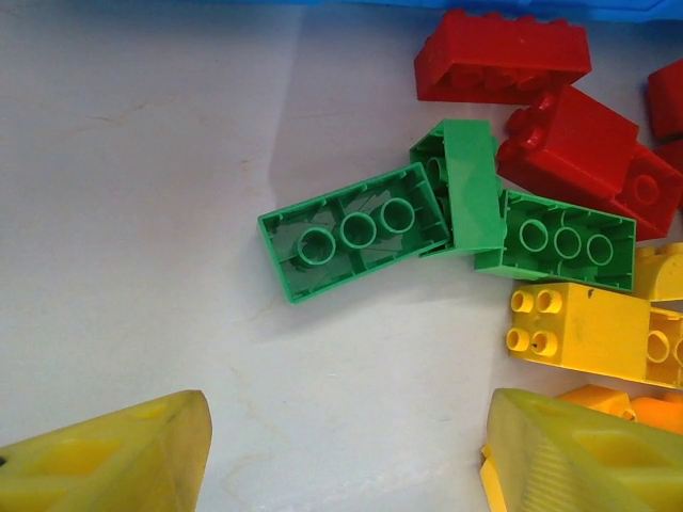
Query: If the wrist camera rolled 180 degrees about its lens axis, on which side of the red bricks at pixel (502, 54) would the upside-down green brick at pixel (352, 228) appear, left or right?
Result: right
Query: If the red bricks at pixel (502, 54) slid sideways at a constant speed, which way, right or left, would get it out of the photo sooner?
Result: right
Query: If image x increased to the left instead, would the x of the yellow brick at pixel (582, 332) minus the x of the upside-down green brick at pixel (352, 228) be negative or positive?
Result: negative
